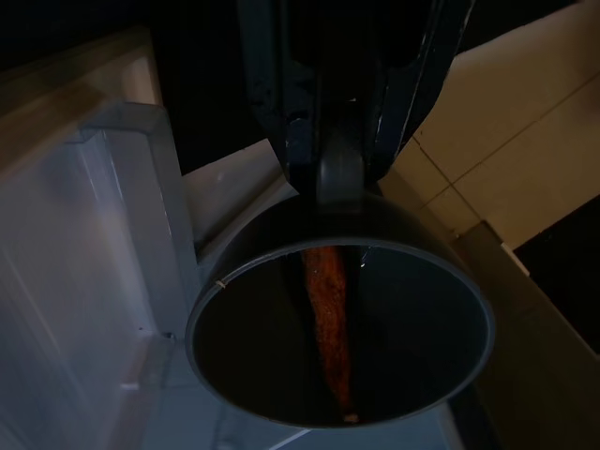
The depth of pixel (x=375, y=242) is 3.1 in.
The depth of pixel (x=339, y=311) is 6.0 in.
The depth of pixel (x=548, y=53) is 31.7 in.
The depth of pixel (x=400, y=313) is 6.2 in.
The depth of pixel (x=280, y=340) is 6.6 in.
